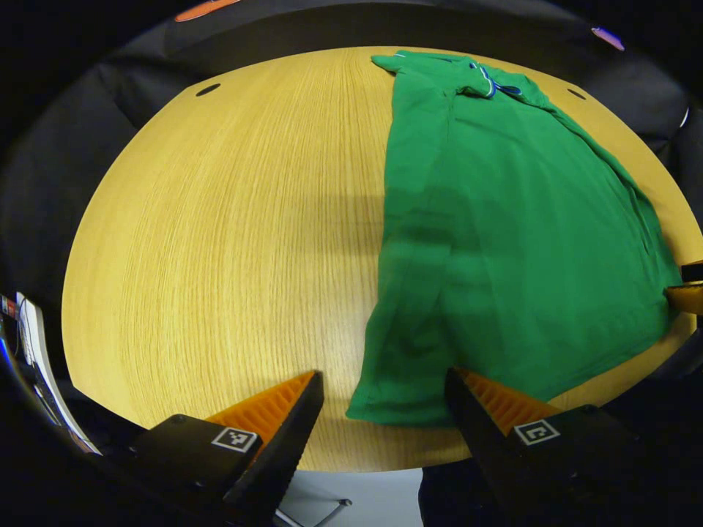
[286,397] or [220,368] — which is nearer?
[286,397]

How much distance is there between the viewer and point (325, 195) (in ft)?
0.558

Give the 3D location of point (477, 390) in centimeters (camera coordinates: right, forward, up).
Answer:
(6.2, 9.0, -7.5)

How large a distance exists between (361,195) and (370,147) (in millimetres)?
61

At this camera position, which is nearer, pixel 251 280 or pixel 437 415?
pixel 437 415

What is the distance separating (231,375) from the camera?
0.141m

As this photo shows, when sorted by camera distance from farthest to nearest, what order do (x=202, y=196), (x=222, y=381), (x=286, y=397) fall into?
(x=202, y=196) > (x=222, y=381) > (x=286, y=397)

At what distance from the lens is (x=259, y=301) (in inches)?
6.02

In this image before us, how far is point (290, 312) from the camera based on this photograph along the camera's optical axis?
0.148 metres

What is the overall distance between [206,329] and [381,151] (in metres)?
0.219

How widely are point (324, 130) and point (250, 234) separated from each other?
135 mm

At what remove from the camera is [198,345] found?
0.151 m

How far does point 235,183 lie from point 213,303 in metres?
0.122

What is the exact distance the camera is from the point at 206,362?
0.480ft

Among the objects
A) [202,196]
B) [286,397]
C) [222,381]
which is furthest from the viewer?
[202,196]

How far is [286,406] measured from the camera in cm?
9.4

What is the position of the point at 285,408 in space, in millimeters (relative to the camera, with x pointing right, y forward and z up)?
(-36, 92, -80)

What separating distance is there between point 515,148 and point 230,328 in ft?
1.029

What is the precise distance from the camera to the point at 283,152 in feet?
0.633

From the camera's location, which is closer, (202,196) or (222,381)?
(222,381)

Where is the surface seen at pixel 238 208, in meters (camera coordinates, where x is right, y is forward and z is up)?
(-0.098, 0.179, 0.053)

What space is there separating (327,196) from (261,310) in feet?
0.343

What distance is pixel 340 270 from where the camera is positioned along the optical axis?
0.151 metres
